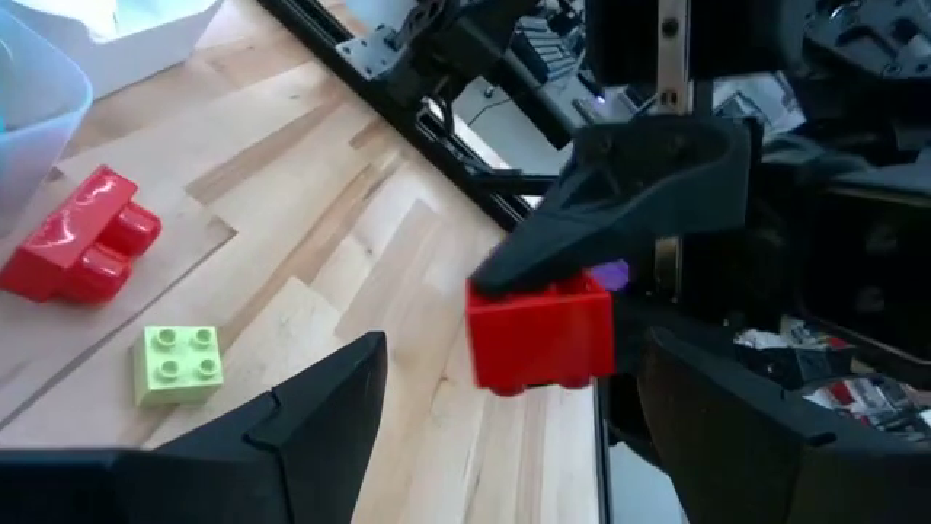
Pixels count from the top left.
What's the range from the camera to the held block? 107 mm
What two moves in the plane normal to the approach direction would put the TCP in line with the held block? right: 6 mm / up: 4 mm
